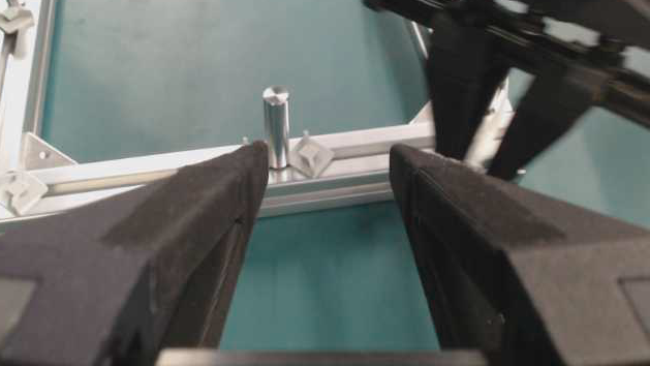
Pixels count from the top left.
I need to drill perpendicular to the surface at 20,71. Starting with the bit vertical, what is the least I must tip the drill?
7°.
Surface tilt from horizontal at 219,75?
0°.
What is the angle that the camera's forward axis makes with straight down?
35°.
